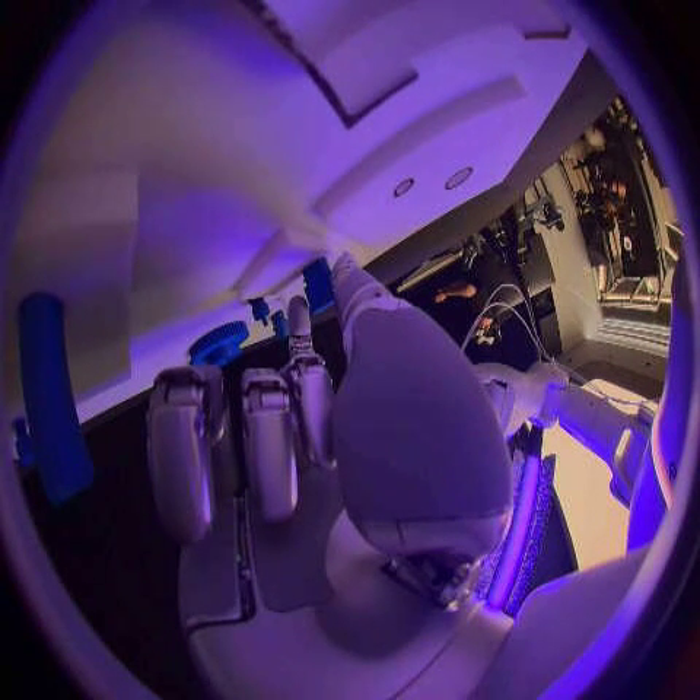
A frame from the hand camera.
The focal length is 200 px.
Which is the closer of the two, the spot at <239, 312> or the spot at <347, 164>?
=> the spot at <347, 164>
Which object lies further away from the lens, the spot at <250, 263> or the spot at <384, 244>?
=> the spot at <384, 244>
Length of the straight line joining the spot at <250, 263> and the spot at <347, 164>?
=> 6.6 centimeters
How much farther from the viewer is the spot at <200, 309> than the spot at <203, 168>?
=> 6.5 centimeters
